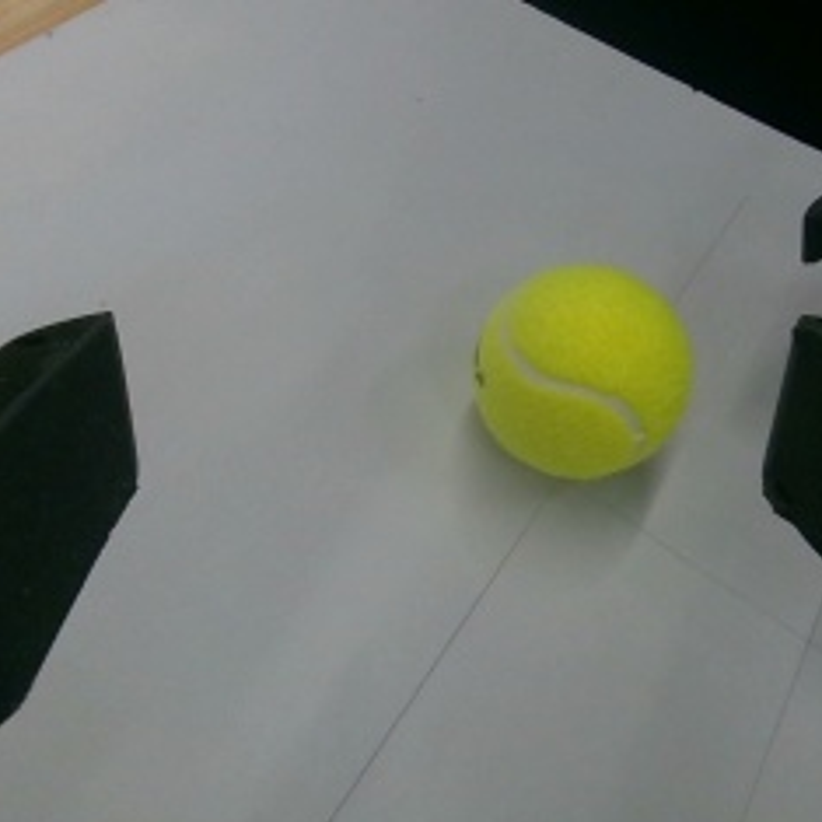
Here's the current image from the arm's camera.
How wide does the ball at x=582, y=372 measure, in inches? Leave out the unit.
2.4
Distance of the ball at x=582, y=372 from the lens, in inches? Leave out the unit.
8.3
